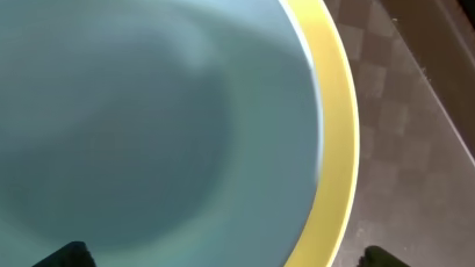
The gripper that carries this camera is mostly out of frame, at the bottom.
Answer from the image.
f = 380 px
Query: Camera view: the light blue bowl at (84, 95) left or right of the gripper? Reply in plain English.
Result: Looks like left.
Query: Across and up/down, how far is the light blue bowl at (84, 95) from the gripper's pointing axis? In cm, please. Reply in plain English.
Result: You'd move 5.1 centimeters to the left and 2.3 centimeters up.
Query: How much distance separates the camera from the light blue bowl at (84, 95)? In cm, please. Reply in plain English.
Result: I'd estimate 13.7 centimeters.
